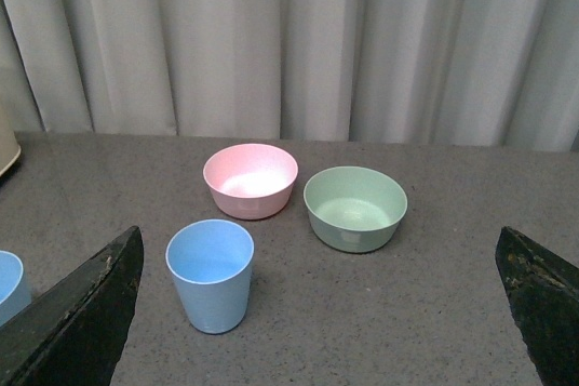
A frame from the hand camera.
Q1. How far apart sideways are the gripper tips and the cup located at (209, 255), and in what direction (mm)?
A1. Left: 73 mm.

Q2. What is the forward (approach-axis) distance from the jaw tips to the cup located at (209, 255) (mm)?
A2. 227 mm.

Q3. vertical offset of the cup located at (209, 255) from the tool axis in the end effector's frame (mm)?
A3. Down: 233 mm.

